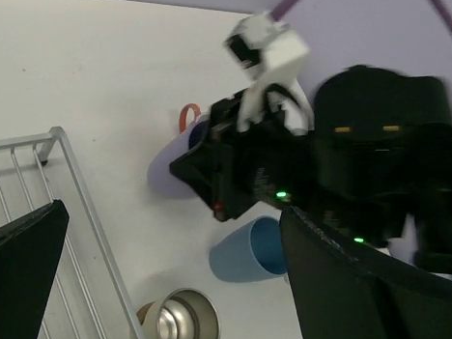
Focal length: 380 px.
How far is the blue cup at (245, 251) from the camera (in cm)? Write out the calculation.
Real span ≈ 6.9 cm
Edge pixels: (240, 227), (251, 280)
Span in pixels = √((251 − 240)² + (280 − 227)²) = 54 px
Distance from the camera = focal length × real span / span in pixels = 380 × 6.9 / 54 = 48.6 cm
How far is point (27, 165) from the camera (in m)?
0.46
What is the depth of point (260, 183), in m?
0.29
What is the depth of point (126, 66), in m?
0.61
